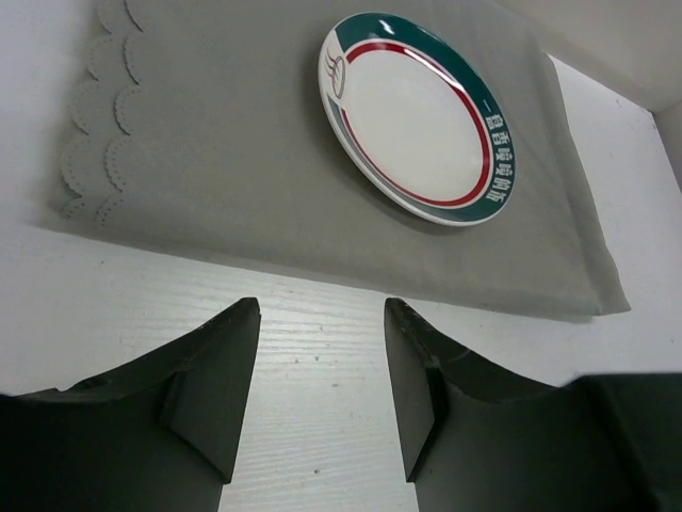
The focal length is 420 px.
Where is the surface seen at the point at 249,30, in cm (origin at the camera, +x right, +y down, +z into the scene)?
(-6.7, -16.5, 29.4)

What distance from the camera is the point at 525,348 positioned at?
349 millimetres

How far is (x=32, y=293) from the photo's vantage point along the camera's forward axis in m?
0.196

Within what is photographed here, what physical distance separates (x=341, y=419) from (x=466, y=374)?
18.7 centimetres

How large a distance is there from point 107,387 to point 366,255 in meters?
0.218

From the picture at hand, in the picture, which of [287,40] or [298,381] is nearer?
[298,381]

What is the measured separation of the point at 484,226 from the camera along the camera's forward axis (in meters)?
0.353

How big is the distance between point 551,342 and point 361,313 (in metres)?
0.196

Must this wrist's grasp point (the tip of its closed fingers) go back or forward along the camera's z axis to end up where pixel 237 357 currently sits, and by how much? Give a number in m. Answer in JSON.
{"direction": "back", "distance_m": 0.032}

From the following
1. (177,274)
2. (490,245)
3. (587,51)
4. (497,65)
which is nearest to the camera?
(177,274)

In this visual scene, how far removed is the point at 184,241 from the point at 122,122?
7.0cm

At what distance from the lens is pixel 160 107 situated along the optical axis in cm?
23.5

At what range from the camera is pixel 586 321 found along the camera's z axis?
0.404m

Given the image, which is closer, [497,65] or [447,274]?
[447,274]

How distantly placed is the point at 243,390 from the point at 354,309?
0.519 ft

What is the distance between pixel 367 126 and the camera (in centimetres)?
32.1

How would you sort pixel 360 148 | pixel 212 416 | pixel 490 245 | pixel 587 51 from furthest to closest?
pixel 587 51 → pixel 490 245 → pixel 360 148 → pixel 212 416

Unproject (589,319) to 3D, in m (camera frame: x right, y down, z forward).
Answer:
(0.243, 0.057, 0.408)

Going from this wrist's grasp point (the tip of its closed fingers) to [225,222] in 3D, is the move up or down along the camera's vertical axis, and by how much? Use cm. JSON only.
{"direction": "up", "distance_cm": 3.8}

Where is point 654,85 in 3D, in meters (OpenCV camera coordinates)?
(0.495, -0.280, 0.657)

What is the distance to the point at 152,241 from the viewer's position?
0.750 ft

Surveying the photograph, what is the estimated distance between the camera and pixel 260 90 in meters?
0.281

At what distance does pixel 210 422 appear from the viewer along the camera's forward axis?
0.306ft

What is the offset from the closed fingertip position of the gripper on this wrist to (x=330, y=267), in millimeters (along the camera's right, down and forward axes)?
(-3, -13, 121)

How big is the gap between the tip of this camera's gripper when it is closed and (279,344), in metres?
0.108

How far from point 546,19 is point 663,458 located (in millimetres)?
647

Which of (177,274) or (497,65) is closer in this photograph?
(177,274)
